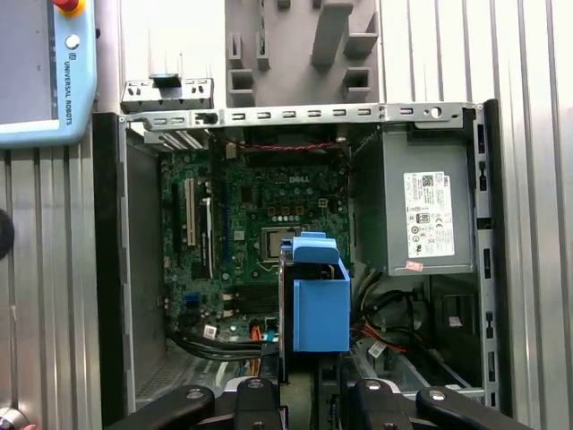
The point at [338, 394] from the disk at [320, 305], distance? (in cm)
I get 3.4 cm.
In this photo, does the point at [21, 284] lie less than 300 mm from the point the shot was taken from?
No
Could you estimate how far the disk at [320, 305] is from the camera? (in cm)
Maybe 12.0 cm.
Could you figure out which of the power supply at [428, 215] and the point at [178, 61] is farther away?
I think the point at [178, 61].
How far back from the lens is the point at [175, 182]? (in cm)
The camera is 46.0 cm from the point at [175, 182].
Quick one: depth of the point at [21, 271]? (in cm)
It's 47.4 cm away.
